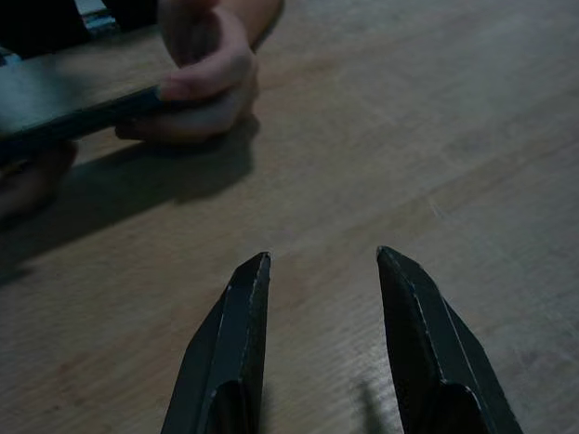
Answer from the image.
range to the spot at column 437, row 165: 24.1 centimetres
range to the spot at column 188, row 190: 24.4 centimetres
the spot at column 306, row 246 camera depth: 20.6 centimetres
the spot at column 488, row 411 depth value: 6.1 centimetres
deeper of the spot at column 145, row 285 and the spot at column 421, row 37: the spot at column 421, row 37
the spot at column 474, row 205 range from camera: 21.6 centimetres
